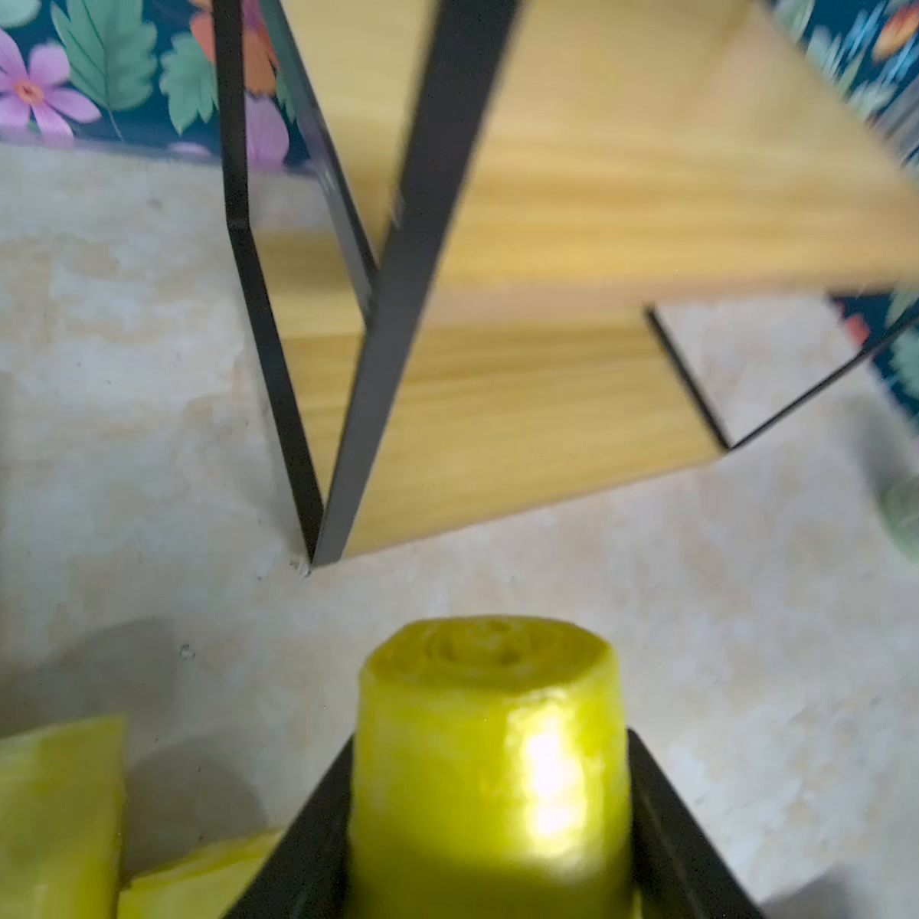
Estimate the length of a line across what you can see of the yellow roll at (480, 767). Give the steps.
Physical size ~ 3.7 cm
Edges: (354, 767), (626, 767)
Size in the image = 626 - 354 = 272 px
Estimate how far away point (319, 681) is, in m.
0.227
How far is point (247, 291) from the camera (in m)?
0.290
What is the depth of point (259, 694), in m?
0.217
